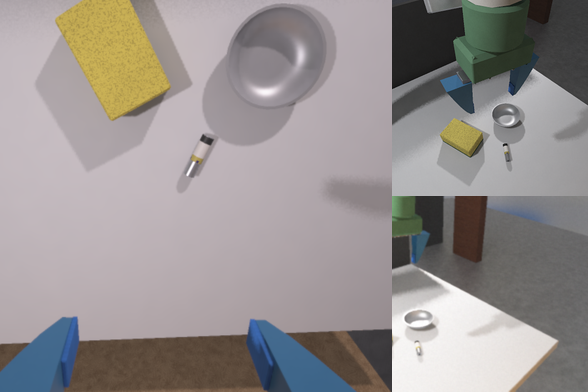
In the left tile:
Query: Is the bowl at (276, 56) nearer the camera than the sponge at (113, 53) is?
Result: No.
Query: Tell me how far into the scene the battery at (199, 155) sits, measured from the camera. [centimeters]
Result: 37.8 cm.
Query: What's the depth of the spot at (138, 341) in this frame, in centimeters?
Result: 78.7 cm.
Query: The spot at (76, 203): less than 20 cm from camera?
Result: No.
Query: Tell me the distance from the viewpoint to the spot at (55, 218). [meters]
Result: 0.400 m.
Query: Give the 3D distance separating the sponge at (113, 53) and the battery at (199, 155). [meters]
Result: 0.141 m.
